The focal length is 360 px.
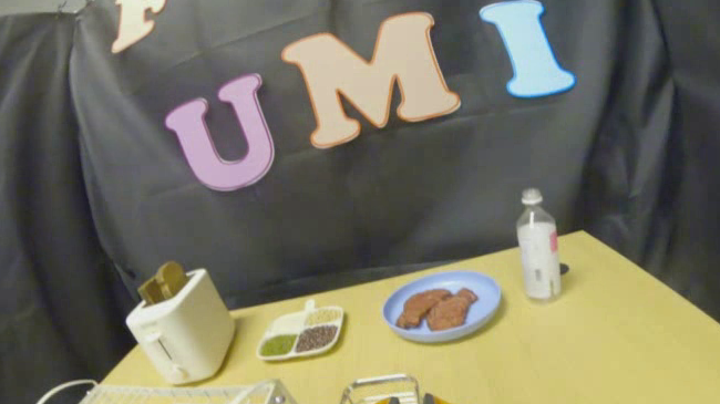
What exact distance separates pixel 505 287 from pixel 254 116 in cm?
74.1

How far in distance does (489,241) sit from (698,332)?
0.577m

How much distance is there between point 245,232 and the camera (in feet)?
3.101

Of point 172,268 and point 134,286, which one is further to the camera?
point 134,286

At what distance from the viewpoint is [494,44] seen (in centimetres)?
76.7

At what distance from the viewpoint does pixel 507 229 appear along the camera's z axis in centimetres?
83.3

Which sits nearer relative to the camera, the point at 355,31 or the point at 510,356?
the point at 510,356

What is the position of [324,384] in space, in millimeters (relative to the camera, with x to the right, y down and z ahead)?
(-62, 302, 468)

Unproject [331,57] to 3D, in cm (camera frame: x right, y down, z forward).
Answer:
(-8.0, -41.3, 83.3)

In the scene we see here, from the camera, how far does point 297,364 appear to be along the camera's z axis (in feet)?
1.766

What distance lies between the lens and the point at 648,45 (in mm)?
654

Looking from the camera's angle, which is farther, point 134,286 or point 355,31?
point 134,286

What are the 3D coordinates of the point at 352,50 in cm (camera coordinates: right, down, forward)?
(-3.0, -43.0, 82.4)

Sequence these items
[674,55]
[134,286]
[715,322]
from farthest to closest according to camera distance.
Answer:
[134,286] > [674,55] > [715,322]

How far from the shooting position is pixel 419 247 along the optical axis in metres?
0.888

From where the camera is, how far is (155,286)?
2.036 feet

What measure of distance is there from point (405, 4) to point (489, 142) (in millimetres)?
457

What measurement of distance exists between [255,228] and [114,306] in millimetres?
595

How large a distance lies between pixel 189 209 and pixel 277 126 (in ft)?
1.190

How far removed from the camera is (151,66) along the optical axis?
0.893 meters

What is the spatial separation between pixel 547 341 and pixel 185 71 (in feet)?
3.623

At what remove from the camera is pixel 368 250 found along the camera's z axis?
91.3cm

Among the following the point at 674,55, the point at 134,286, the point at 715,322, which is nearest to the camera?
the point at 715,322
